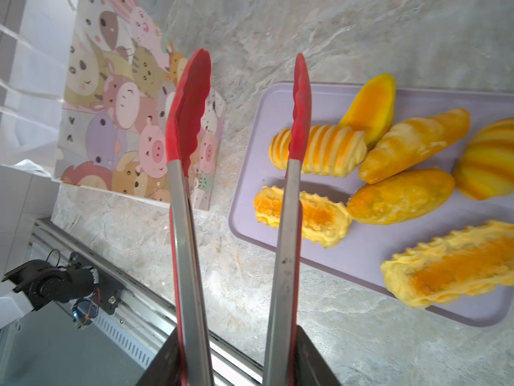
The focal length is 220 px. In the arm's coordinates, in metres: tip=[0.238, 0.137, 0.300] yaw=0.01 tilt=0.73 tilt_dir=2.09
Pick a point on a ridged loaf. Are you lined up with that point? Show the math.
Ridged loaf: pixel (329, 154)
Spot straight below the gripper: (233, 339)
Gap right in the image ≈ 0.045 m
Gap up in the image ≈ 0.150 m
Image right, in the arm's axes = (cos(yaw), sin(yaw)) = (cos(0.01), sin(0.01)) = (1.000, 0.010)
Image up, in the arm's axes = (-sin(yaw), cos(yaw)) = (-0.010, 1.000)
Move = gap right × image right + gap up × image up = 0.045 × (1.000, 0.010) + 0.150 × (-0.010, 1.000) = (0.043, 0.150) m
New position = tip + move = (0.238, 0.137) + (0.043, 0.150) = (0.281, 0.287) m
Length of the move = √(0.043² + 0.150²) = 0.156 m
Lined up (within 0.02 m)? 0.156 ≥ 0.02, so no
